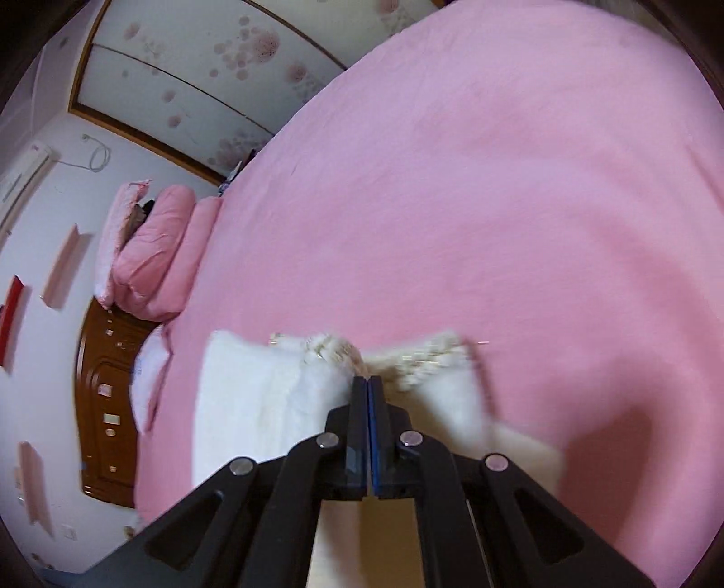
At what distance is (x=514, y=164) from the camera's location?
168 millimetres

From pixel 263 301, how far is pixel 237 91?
189.8cm

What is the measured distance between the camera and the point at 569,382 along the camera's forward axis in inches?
4.20

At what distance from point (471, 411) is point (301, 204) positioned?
397 millimetres

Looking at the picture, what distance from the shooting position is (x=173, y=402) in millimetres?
653

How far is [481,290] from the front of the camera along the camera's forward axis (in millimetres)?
161

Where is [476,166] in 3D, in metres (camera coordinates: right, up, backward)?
(0.093, 0.120, -0.195)

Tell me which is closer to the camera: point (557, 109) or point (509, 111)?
point (557, 109)

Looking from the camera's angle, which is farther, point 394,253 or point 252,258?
point 252,258

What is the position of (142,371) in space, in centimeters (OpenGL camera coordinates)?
(-92.0, -25.3, -85.0)

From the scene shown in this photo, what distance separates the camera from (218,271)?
0.677m

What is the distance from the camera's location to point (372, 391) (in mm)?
110

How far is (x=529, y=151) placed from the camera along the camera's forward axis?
162mm

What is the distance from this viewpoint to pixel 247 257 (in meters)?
0.520

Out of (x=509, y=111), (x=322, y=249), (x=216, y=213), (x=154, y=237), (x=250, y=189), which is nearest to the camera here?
(x=509, y=111)

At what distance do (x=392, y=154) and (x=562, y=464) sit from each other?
32.9 cm

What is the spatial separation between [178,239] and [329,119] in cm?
94.5

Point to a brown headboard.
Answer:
(109, 407)
